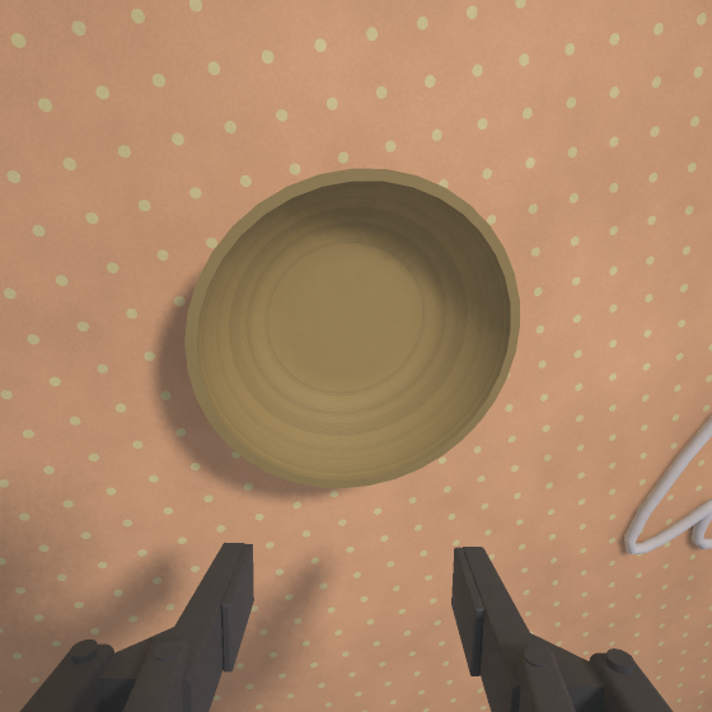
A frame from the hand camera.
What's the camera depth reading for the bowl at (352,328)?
175 millimeters

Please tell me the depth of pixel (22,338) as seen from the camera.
159 millimeters

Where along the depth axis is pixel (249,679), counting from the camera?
234 millimeters

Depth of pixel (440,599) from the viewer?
239 millimeters

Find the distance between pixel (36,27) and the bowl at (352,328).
113 millimeters

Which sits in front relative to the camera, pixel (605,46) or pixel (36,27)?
Pixel (36,27)

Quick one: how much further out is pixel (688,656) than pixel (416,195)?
156 millimeters

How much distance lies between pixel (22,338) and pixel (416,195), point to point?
121 millimeters

